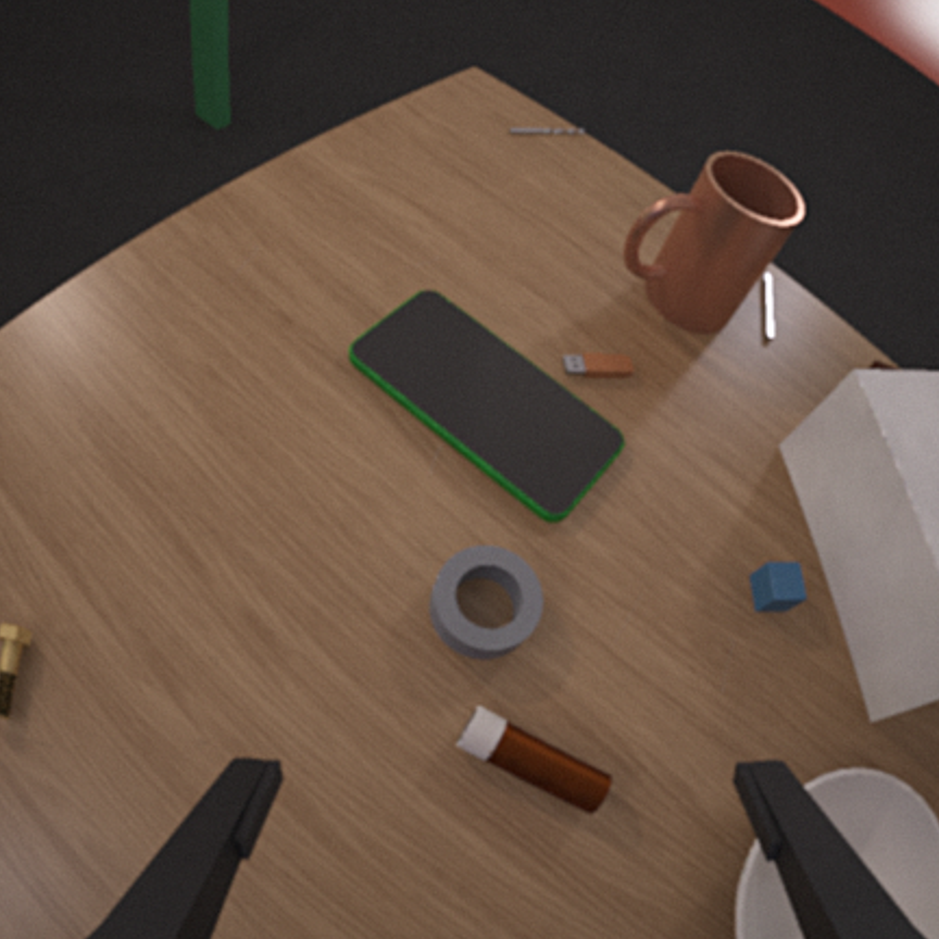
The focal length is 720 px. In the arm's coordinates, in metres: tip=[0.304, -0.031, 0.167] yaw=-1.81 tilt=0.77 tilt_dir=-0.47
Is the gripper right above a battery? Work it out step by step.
Battery: pixel (535, 761)
Going straight down, the gripper lands at: (401, 812)
Gap right in the picture ≈ 0.056 m
Gap up in the picture ≈ 0.024 m
Picture right, in the arm's axes = (cos(yaw), sin(yaw)) = (cos(-1.81), sin(-1.81)) = (-0.237, -0.972)
Picture up, in the arm's axes = (-sin(yaw), cos(yaw)) = (0.972, -0.237)
Move = gap right * picture right + gap up * picture up = 0.056 * (-0.237, -0.972) + 0.024 * (0.972, -0.237) = (0.010, -0.060) m
New position = tip + move = (0.304, -0.031) + (0.010, -0.060) = (0.314, -0.091) m
Distance to move = sqrt(0.010^2 + (-0.060)^2) = 0.061 m
Lined up (within 0.02 m)? 0.061 >= 0.02, so no
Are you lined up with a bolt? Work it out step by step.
Bolt: pixel (9, 668)
Going straight down, the gripper lands at: (401, 812)
Gap right in the picture ≈ -0.189 m
Gap up in the picture ≈ 0.040 m
Picture right, in the arm's axes = (cos(yaw), sin(yaw)) = (cos(-1.81), sin(-1.81)) = (-0.237, -0.972)
Picture up, in the arm's axes = (-sin(yaw), cos(yaw)) = (0.972, -0.237)
Move = gap right * picture right + gap up * picture up = -0.189 * (-0.237, -0.972) + 0.040 * (0.972, -0.237) = (0.084, 0.174) m
New position = tip + move = (0.304, -0.031) + (0.084, 0.174) = (0.388, 0.143) m
Distance to move = sqrt(0.084^2 + 0.174^2) = 0.193 m
Lined up (within 0.02 m)? 0.193 >= 0.02, so no
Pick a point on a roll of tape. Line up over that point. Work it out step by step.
Roll of tape: pixel (501, 574)
Going straight down, the gripper lands at: (401, 812)
Gap right in the picture ≈ 0.042 m
Gap up in the picture ≈ 0.115 m
Picture right, in the arm's axes = (cos(yaw), sin(yaw)) = (cos(-1.81), sin(-1.81)) = (-0.237, -0.972)
Picture up, in the arm's axes = (-sin(yaw), cos(yaw)) = (0.972, -0.237)
Move = gap right * picture right + gap up * picture up = 0.042 * (-0.237, -0.972) + 0.115 * (0.972, -0.237) = (0.102, -0.068) m
New position = tip + move = (0.304, -0.031) + (0.102, -0.068) = (0.406, -0.099) m
Distance to move = sqrt(0.102^2 + (-0.068)^2) = 0.123 m
Lined up already (within 0.02 m)? 0.123 >= 0.02, so no
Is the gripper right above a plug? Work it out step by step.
Plug: pixel (598, 366)
Going straight down, the gripper lands at: (401, 812)
Gap right in the picture ≈ 0.102 m
Gap up in the picture ≈ 0.254 m
Picture right, in the arm's axes = (cos(yaw), sin(yaw)) = (cos(-1.81), sin(-1.81)) = (-0.237, -0.972)
Picture up, in the arm's axes = (-sin(yaw), cos(yaw)) = (0.972, -0.237)
Move = gap right * picture right + gap up * picture up = 0.102 * (-0.237, -0.972) + 0.254 * (0.972, -0.237) = (0.223, -0.159) m
New position = tip + move = (0.304, -0.031) + (0.223, -0.159) = (0.527, -0.190) m
Distance to move = sqrt(0.223^2 + (-0.159)^2) = 0.274 m
Lined up (within 0.02 m)? 0.274 >= 0.02, so no
